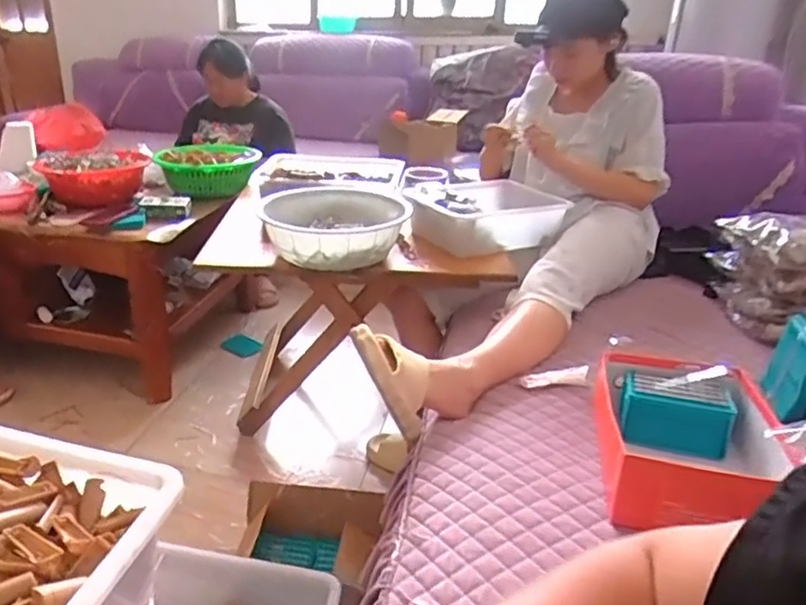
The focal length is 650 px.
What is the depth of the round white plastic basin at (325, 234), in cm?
141.9
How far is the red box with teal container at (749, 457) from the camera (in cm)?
87.1
